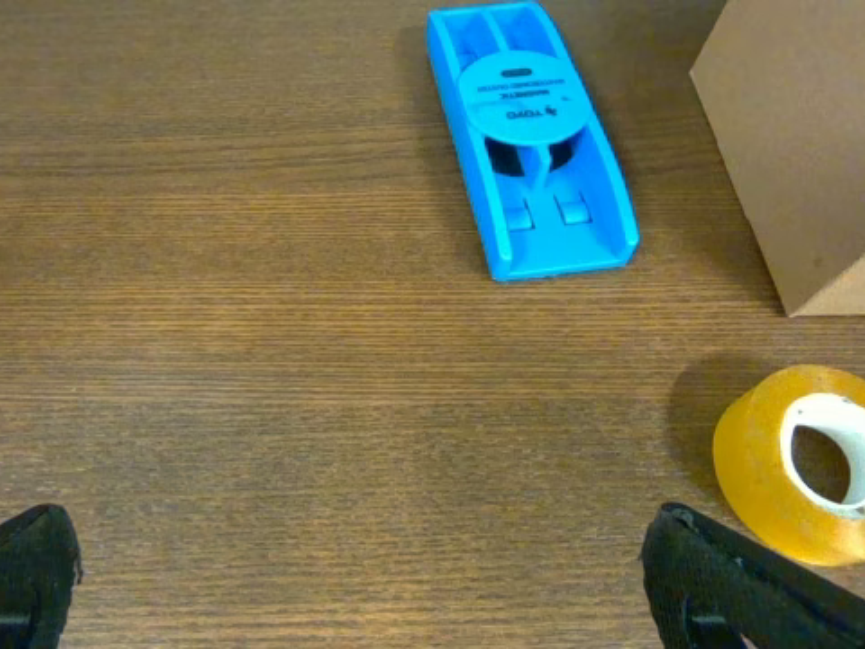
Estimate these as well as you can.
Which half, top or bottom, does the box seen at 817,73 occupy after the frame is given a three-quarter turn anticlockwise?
Bottom.
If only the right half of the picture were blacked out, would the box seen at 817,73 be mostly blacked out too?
Yes.
